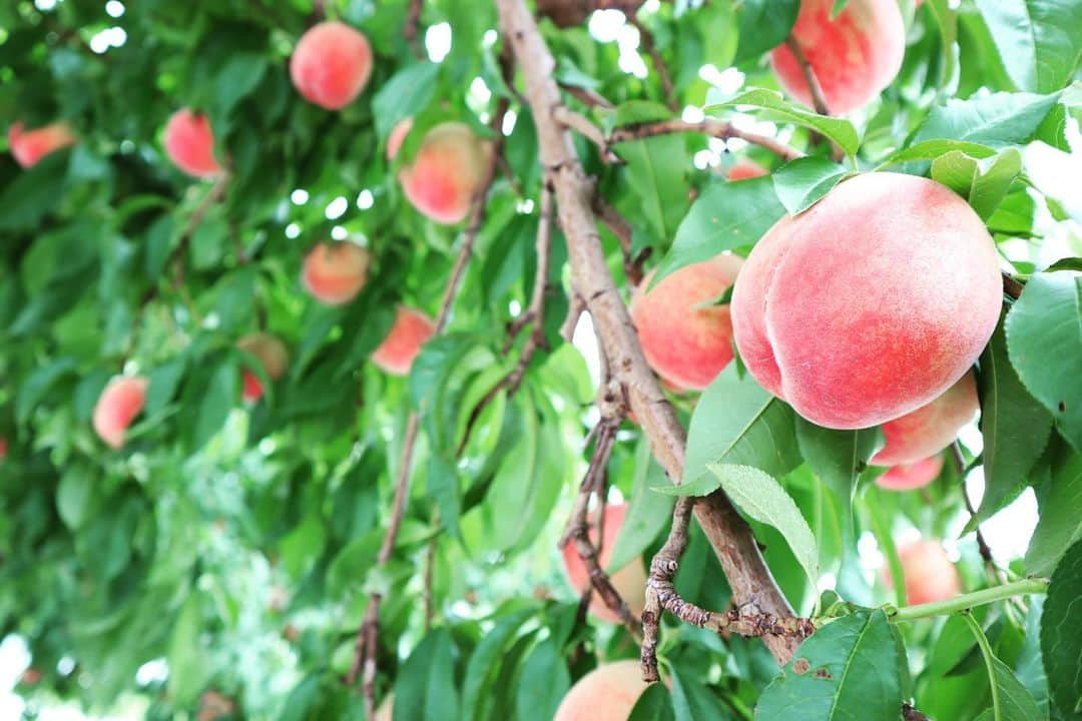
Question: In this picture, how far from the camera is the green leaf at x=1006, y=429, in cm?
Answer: 45 cm.

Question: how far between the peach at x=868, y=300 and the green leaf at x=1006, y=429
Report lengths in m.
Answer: 0.07 m.

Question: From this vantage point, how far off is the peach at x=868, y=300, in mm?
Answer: 425 mm.

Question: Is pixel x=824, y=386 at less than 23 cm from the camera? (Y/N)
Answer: N.

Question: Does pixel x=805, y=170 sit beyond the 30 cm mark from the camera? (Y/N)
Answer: Y.

